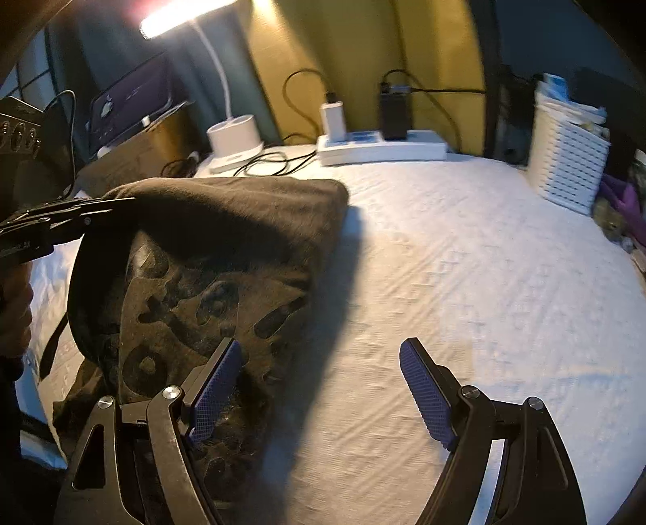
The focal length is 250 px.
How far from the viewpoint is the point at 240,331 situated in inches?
5.16

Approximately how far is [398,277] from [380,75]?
1.006 feet

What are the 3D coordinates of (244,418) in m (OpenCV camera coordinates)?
(-0.040, 0.074, 0.109)

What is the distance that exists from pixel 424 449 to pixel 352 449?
41 mm

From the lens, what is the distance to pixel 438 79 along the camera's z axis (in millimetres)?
236

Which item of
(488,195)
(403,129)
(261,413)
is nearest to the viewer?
(261,413)

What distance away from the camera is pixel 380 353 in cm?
14.9

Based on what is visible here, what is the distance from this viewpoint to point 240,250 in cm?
15.1

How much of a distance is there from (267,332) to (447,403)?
0.325ft

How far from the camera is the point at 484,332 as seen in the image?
14.1 centimetres

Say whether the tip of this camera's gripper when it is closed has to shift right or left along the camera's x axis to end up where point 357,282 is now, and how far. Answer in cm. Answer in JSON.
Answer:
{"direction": "right", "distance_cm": 2.5}

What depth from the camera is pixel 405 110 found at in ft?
0.873

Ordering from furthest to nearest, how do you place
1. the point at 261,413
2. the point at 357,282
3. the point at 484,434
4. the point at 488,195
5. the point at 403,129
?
the point at 403,129 > the point at 488,195 > the point at 357,282 > the point at 261,413 > the point at 484,434

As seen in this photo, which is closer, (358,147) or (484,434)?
(484,434)

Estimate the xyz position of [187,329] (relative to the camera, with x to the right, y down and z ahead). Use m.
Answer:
(-0.076, 0.030, 0.122)

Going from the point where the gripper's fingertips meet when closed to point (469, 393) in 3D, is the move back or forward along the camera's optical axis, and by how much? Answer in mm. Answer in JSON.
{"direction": "back", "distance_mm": 57}

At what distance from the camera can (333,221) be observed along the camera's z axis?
192mm

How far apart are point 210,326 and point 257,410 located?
0.175 ft

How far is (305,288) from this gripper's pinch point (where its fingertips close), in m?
0.039

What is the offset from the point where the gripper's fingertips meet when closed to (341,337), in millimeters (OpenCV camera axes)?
(11, 5, 32)

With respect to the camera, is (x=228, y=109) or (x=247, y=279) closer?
(x=247, y=279)

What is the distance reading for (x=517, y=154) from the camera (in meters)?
0.261

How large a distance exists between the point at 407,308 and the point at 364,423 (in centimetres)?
8.3

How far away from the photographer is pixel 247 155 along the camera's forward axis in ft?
1.272

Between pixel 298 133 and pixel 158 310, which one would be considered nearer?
pixel 158 310

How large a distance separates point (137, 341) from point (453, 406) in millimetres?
150

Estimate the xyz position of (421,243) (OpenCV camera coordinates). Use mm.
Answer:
(86, -28, 204)
